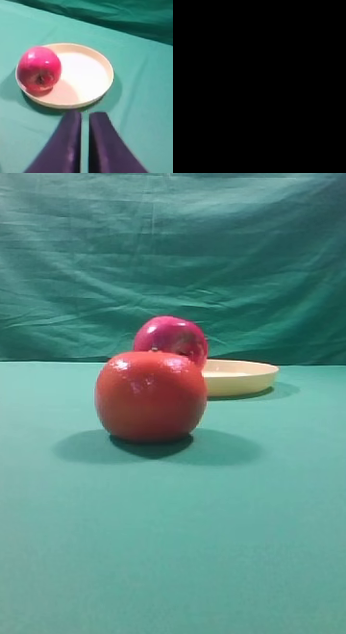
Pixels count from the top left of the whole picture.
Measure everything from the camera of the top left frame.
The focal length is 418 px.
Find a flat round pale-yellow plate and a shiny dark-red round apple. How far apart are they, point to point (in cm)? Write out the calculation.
Flat round pale-yellow plate: at (87, 77), depth ≈ 64.2 cm
Shiny dark-red round apple: at (40, 69), depth ≈ 56.9 cm
Offset in the image plane ≈ 6.7 cm
Depth offset = 64.2 − 56.9 = 7.3 cm
Straight-line distance = √(offset in the image plane² + depth offset²) = √(6.7² + 7.3²) = 9.9 cm
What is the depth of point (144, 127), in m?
0.562
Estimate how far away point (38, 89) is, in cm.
58.7
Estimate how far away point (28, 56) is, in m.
0.573
